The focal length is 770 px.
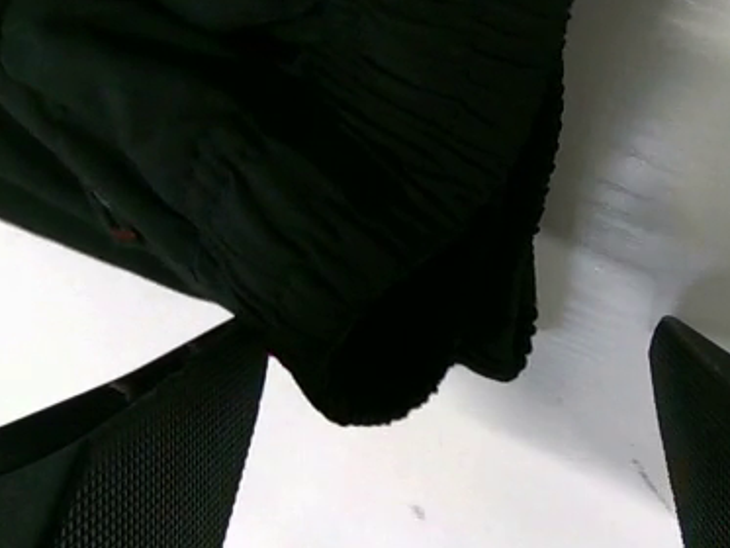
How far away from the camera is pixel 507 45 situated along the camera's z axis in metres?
0.10

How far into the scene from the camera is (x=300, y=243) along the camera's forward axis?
0.397 ft

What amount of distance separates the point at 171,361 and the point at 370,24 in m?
0.06

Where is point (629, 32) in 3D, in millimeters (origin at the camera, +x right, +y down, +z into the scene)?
(44, -41, 122)

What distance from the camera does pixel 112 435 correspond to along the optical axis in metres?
0.10

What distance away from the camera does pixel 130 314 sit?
0.800ft

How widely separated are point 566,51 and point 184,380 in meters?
0.08

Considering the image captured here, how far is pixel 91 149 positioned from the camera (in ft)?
0.50

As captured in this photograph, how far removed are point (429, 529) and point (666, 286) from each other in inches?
4.28

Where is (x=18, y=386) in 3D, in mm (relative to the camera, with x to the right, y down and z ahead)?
(-125, 41, 307)

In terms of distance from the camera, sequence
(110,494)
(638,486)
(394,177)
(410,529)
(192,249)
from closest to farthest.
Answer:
1. (110,494)
2. (394,177)
3. (192,249)
4. (638,486)
5. (410,529)

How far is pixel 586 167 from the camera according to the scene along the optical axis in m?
0.14

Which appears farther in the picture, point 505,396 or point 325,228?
point 505,396

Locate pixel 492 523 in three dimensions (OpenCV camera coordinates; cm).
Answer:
(3.3, 6.5, 20.1)

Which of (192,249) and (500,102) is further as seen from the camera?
(192,249)

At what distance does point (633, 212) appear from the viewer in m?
0.14

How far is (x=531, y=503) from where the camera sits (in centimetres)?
18.9

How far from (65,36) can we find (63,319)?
148 millimetres

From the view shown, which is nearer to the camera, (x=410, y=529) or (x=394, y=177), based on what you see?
(x=394, y=177)

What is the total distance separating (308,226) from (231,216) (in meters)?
0.01

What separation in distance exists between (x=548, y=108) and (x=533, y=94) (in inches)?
0.77

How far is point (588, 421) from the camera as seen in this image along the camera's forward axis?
0.17 metres

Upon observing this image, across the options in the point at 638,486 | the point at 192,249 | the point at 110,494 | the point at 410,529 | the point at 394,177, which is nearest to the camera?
the point at 110,494
